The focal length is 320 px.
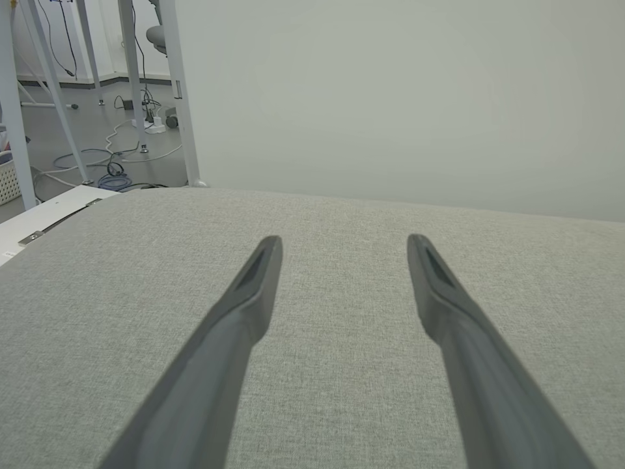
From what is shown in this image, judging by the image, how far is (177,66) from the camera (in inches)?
23.48

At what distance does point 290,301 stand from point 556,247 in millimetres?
318

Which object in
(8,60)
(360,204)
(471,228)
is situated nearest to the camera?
(471,228)

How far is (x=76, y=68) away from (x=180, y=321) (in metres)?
2.963

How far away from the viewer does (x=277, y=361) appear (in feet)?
0.747

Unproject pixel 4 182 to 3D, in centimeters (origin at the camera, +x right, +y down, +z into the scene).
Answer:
(-99.3, -16.7, 102.9)

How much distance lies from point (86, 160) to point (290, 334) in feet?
5.179

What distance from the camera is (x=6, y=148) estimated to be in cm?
112.6

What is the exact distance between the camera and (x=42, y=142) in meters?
1.592

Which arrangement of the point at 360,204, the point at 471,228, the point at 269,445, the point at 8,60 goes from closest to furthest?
the point at 269,445, the point at 471,228, the point at 360,204, the point at 8,60

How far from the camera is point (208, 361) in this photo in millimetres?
66

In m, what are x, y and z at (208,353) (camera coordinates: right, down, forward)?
(-0.021, 0.024, 0.067)

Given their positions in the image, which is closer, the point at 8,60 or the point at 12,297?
the point at 12,297

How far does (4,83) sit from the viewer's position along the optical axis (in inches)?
30.65

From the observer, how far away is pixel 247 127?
64.4 centimetres

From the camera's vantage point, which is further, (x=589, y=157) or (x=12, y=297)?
(x=589, y=157)

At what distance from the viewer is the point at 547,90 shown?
1.693 ft

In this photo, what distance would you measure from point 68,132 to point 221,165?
2.709ft

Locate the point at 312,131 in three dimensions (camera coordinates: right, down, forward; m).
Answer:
(-0.001, -0.207, 0.626)

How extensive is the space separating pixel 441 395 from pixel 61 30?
3.051 meters

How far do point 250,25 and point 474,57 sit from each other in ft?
1.269

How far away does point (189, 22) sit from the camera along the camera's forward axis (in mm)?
548

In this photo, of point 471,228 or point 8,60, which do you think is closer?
point 471,228
